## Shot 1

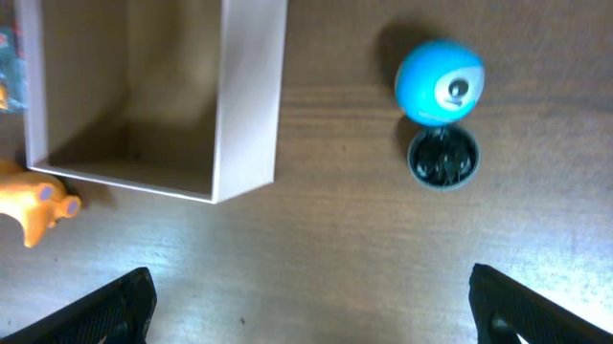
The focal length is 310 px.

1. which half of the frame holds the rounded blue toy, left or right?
Right.
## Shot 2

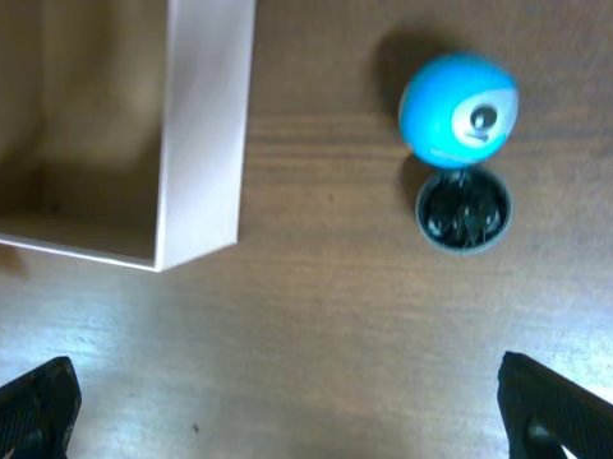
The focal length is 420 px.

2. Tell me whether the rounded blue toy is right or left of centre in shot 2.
Right.
